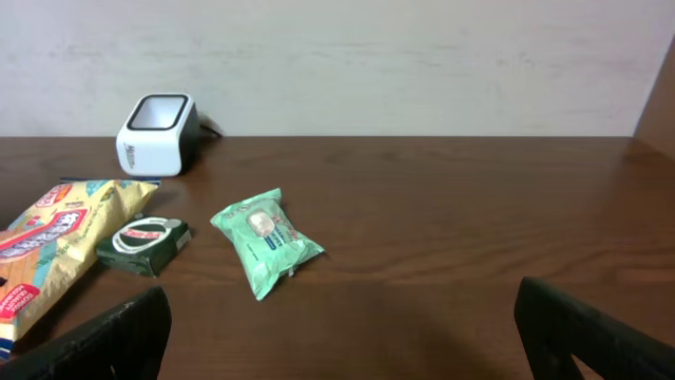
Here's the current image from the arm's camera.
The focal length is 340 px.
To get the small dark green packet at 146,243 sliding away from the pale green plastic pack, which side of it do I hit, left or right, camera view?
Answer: Right
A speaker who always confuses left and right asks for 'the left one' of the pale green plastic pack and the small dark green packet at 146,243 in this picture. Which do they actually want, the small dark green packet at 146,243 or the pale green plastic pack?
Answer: The pale green plastic pack
